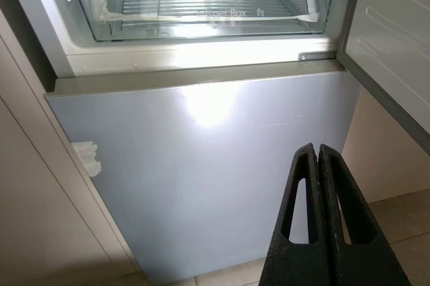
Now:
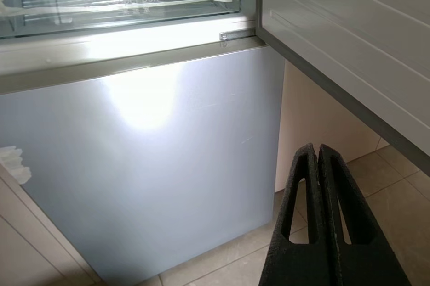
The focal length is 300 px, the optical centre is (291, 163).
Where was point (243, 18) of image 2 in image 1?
[326, 40]
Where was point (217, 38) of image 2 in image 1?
[295, 58]
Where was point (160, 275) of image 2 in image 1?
[196, 277]
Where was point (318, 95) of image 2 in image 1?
[386, 124]
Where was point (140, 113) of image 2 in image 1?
[208, 124]
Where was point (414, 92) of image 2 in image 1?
out of view
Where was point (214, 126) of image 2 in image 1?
[276, 144]
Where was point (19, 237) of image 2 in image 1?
[80, 219]
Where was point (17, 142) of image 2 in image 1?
[95, 138]
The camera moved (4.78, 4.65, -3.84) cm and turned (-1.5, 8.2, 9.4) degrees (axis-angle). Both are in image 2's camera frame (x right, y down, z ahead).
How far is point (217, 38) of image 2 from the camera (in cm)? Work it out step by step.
Same point in image 1: (295, 58)
Lens distortion: small
Corrected for the turn = (295, 58) rotated by (1.5, -8.2, -9.4) degrees = (234, 52)
Disparity in x = 234 - 217 = 17 px
Pixels from centre = 234 - 291 = -57 px
Depth = (focal length · move right - pixels from centre · move ahead) / disparity = (300 · 4.78 - (-57) · (-3.84)) / 17 = (1434 - 218.88) / 17 = 1215.12 / 17 = 71.5 cm
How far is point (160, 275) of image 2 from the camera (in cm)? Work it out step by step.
Same point in image 1: (196, 277)
Lens distortion: small
Corrected for the turn = (196, 277) rotated by (1.5, -8.2, -9.4) degrees = (168, 292)
Disparity in y = 292 - 275 = 17 px
Pixels from centre = 292 - 163 = 129 px
Depth = (focal length · move down - pixels from centre · move ahead) / disparity = (300 · 4.65 - 129 · (-3.84)) / 17 = (1395 - (-495.36)) / 17 = 1890.36 / 17 = 111.2 cm
